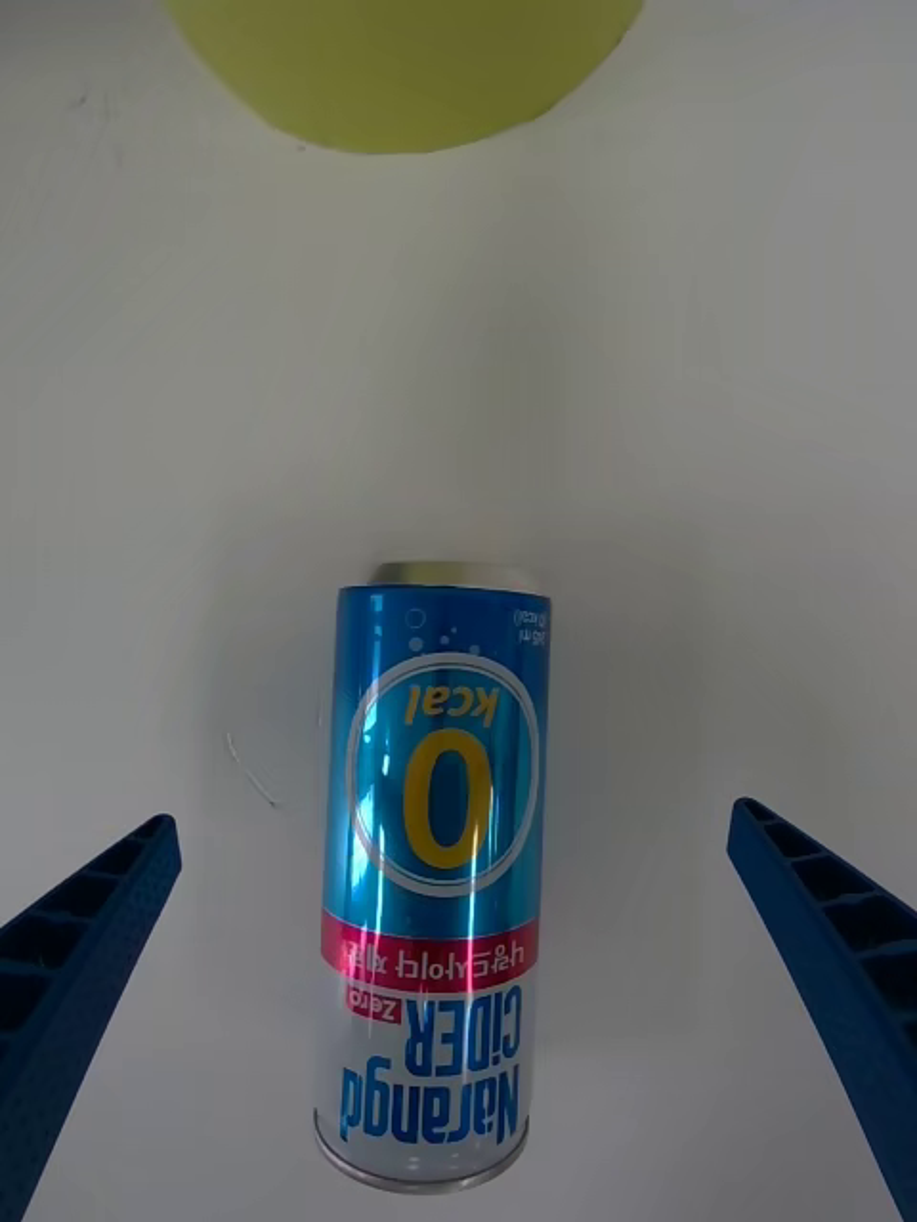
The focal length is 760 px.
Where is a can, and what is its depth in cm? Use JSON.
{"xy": [436, 879], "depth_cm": 16.0}
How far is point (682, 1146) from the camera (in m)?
0.202
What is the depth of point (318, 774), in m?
0.215
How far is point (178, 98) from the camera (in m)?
0.231
